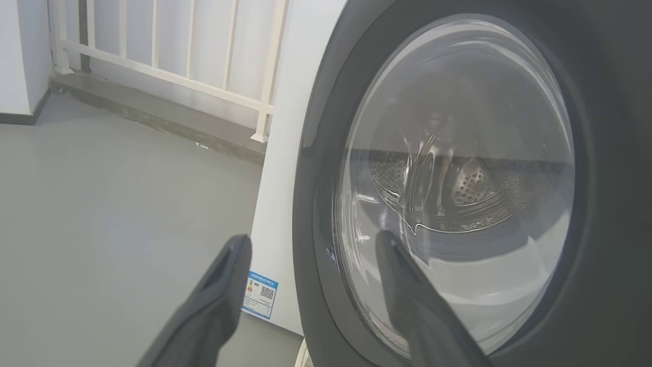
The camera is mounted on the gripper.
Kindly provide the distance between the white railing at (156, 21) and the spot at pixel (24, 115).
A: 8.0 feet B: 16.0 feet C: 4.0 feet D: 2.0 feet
D
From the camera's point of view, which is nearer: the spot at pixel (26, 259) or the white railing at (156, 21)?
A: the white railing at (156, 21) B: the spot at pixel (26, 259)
B
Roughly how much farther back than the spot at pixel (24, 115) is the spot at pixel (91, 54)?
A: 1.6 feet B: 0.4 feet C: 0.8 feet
C
